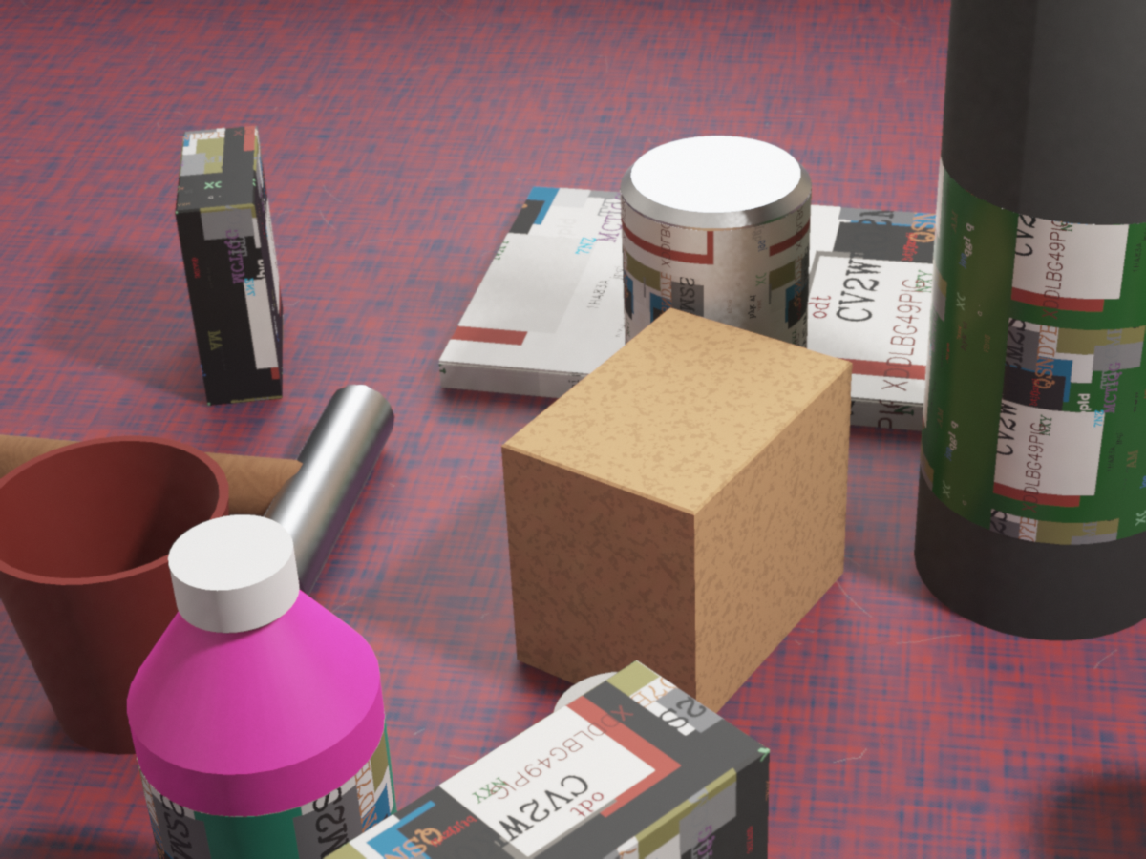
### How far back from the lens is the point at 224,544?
About 48.6 cm

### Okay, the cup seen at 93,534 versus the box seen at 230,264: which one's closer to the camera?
The cup

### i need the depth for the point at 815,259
About 85.9 cm

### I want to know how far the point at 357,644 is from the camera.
About 51.0 cm

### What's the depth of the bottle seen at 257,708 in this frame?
About 48.2 cm

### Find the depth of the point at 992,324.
About 60.8 cm

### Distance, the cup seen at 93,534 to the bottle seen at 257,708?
About 19.3 cm

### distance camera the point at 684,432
About 61.6 cm

